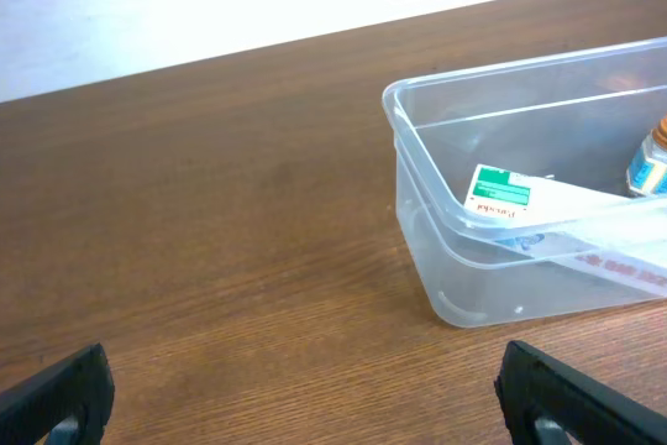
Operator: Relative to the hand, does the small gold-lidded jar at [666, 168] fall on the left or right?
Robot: Should be right.
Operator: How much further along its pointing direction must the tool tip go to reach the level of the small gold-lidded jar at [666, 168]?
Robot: Around 17.9cm forward.
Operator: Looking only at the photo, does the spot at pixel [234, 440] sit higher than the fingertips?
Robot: No.
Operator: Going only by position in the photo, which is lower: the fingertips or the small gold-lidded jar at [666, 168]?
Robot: In the photo, the fingertips appear lower than the small gold-lidded jar at [666, 168].
